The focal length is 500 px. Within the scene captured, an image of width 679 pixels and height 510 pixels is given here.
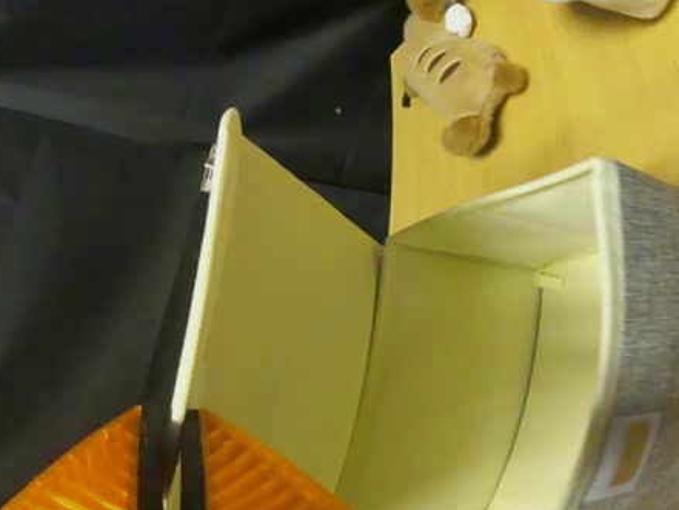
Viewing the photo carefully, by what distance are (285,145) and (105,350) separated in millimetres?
626

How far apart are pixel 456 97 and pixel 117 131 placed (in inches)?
31.66

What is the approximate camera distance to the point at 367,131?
1083 mm

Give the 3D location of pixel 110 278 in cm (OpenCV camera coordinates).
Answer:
(-44.9, 6.0, 92.8)

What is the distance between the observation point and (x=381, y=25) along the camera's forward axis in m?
0.792

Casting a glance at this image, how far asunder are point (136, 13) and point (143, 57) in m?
0.145

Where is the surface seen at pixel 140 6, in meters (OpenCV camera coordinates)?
(-0.307, -0.478, 0.701)

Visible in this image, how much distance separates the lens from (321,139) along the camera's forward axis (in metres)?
1.089

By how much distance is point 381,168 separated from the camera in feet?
3.723

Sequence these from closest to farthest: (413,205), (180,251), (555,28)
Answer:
(555,28) < (413,205) < (180,251)

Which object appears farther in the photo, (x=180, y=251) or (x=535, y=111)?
(x=180, y=251)

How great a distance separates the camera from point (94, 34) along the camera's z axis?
768mm

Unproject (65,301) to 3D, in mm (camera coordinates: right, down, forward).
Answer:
(-527, 116, 882)

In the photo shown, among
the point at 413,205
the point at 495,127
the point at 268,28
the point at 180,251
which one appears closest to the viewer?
the point at 495,127

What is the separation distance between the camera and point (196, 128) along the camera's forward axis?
103.4cm

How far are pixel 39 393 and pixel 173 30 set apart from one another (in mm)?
830

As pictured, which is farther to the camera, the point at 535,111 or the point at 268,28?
the point at 268,28

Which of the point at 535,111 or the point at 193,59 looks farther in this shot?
the point at 193,59

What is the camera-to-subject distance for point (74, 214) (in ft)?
3.061

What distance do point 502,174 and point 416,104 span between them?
27.0 centimetres

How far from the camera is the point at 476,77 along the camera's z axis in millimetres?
484

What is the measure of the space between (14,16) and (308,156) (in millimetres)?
708

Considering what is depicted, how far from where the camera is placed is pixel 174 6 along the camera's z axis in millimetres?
707
